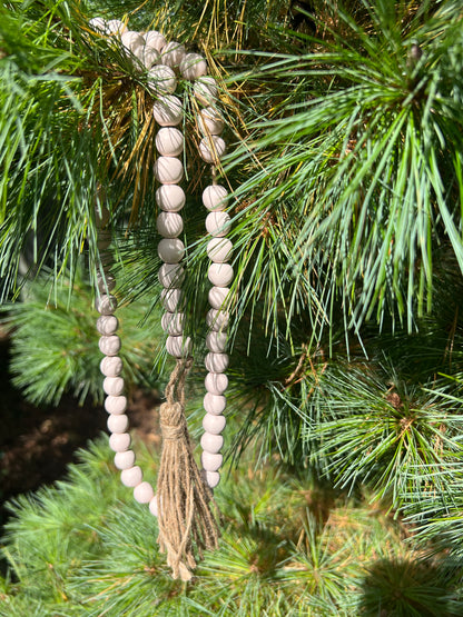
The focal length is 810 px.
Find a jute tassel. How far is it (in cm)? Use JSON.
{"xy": [181, 485], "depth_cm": 48.4}
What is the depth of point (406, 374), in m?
0.530
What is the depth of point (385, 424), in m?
0.494
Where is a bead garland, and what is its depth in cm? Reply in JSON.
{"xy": [170, 254], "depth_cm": 44.4}
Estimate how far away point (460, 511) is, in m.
0.458
